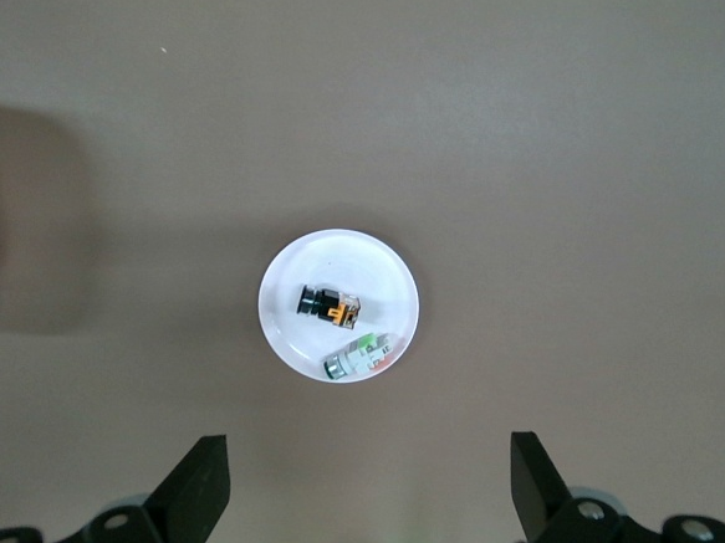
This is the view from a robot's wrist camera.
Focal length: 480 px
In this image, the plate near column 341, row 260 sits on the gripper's left.
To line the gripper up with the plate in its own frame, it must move 2.2 cm up.
